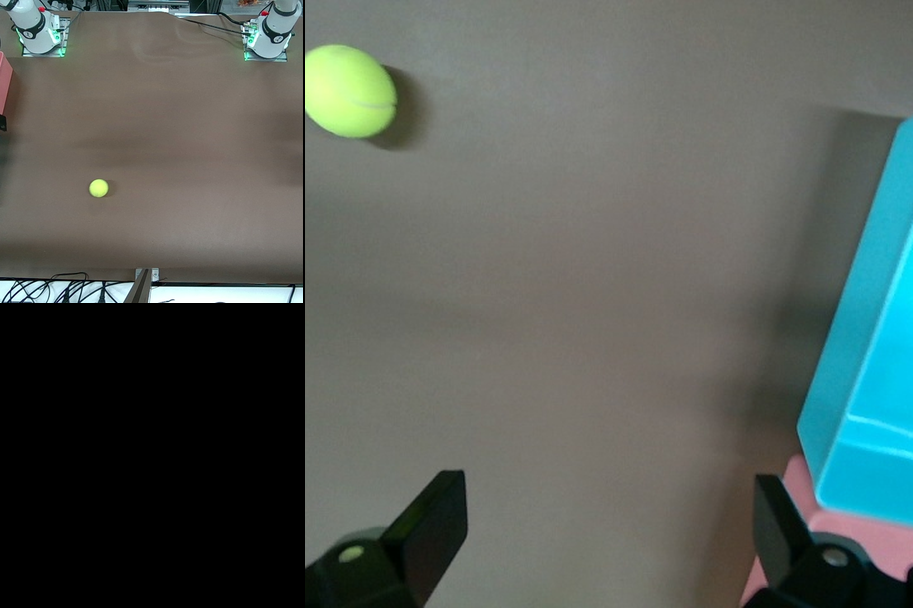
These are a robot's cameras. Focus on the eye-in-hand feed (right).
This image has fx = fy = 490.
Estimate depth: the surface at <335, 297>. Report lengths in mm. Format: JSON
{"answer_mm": 481}
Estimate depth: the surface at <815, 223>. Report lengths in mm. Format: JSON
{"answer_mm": 416}
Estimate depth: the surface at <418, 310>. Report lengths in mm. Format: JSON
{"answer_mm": 475}
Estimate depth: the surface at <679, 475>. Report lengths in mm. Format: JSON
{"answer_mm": 493}
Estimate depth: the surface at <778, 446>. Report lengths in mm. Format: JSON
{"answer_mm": 474}
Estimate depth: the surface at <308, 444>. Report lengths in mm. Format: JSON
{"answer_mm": 527}
